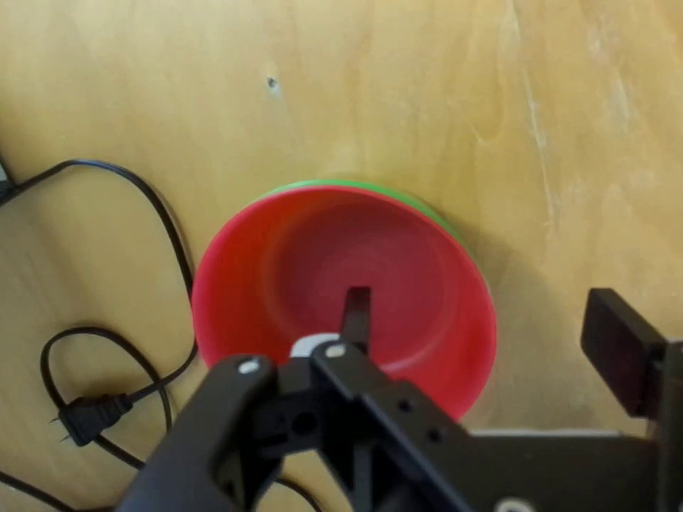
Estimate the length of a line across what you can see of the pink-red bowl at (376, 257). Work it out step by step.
Actual size ≈ 11.2 cm
Edge pixels: (202, 259), (496, 321)
Apparent size = √((496 − 202)² + (321 − 259)²) = 300 px
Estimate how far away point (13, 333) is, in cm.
29.4
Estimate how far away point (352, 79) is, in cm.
21.8
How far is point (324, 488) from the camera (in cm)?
30.6
